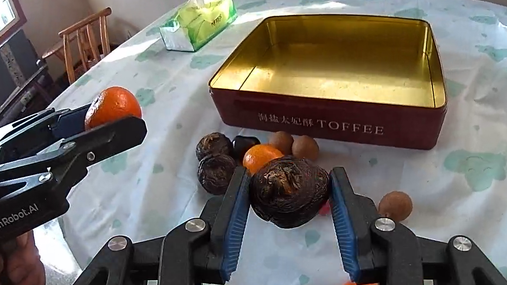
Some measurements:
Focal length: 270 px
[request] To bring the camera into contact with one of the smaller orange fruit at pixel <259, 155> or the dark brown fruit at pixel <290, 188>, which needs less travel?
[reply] The dark brown fruit
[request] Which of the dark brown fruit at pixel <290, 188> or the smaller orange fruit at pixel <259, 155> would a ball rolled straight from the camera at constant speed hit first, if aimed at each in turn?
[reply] The dark brown fruit
